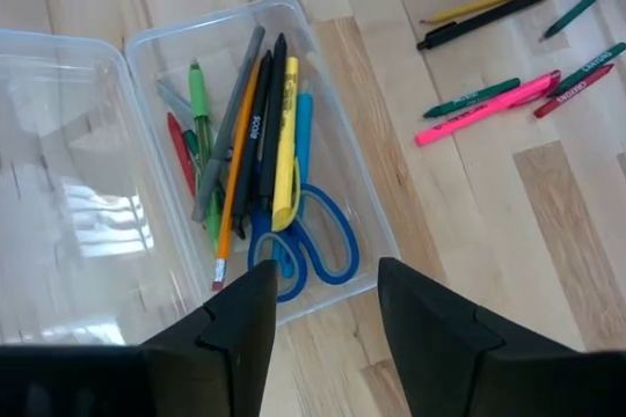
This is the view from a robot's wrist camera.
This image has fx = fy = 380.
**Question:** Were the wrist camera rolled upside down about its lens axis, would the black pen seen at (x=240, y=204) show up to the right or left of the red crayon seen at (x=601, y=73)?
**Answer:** Right.

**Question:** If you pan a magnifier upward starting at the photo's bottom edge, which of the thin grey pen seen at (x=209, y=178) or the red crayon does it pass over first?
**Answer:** The thin grey pen.

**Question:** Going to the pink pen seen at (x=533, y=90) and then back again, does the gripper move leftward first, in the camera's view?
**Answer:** No.

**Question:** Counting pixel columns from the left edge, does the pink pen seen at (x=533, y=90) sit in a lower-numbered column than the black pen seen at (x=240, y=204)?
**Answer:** No.

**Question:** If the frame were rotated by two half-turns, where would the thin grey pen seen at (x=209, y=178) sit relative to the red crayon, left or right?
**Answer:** Left.

